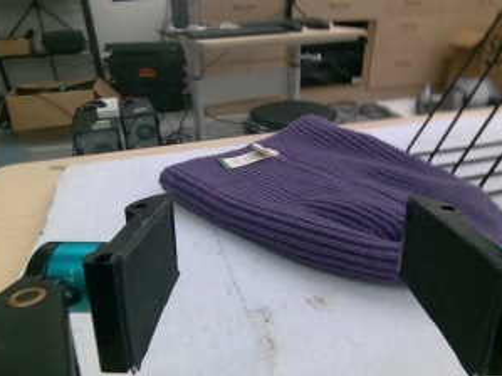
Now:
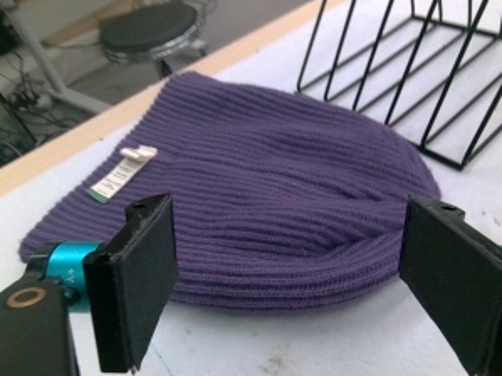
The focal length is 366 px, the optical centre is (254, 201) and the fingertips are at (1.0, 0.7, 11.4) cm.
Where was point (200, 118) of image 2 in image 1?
[318, 145]
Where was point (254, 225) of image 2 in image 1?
[338, 202]
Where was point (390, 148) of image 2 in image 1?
[473, 196]
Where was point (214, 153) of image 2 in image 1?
[322, 165]
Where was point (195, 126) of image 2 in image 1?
[313, 149]
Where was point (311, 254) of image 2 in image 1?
[377, 237]
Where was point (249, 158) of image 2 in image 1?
[349, 175]
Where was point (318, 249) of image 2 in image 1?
[384, 235]
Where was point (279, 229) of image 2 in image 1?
[357, 209]
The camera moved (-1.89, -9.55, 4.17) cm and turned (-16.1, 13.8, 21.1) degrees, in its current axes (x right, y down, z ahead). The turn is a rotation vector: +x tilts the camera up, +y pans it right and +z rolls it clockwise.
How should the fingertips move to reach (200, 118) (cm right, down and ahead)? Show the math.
In image 1: (318, 145)
Lens distortion: small
Corrected for the turn = (318, 145) rotated by (16.1, -13.8, -21.1) degrees = (186, 30)
Shift in y = 30 - 118 = -88 px
Pixels from centre = 30 - 201 = -171 px
Depth = (focal length × move down - pixels from centre × move ahead) / shift = (366 × (-9.55) - (-171) × 4.17) / (-88) = (-3495.3 - (-713.07)) / (-88) = -2782.23 / (-88) = 31.6 cm
Right of the camera = (x - centre x) × depth / focal length = (200 - 254) × 31.6 / 366 = -4.7 cm
Down from the camera = (y - centre y) × depth / focal length = (118 - 201) × 31.6 / 366 = -7.2 cm
From the fingertips = (right, down, depth) - fingertips = (-4.7, -7.2, 31.6) - (1.0, 0.7, 11.4) = (-5.7, -7.9, 20.2) cm
Would the fingertips close on that exact spot? no
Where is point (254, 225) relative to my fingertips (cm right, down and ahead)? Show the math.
In image 1: (338, 202)
Lens distortion: small
Corrected for the turn = (338, 202) rotated by (16.1, -13.8, -21.1) degrees = (227, 84)
Shift in y = 84 - 225 = -141 px
Pixels from centre = 84 - 201 = -117 px
Depth = (focal length × move down - pixels from centre × move ahead) / shift = (366 × (-9.55) - (-117) × 4.17) / (-141) = (-3495.3 - (-487.89)) / (-141) = -3007.41 / (-141) = 21.3 cm
Right of the camera = (x - centre x) × depth / focal length = (254 - 254) × 21.3 / 366 = 0.0 cm
Down from the camera = (y - centre y) × depth / focal length = (225 - 201) × 21.3 / 366 = 1.4 cm
From the fingertips = (right, down, depth) - fingertips = (0.0, 1.4, 21.3) - (1.0, 0.7, 11.4) = (-1.0, 0.7, 9.9) cm
Would the fingertips close on that exact spot? no
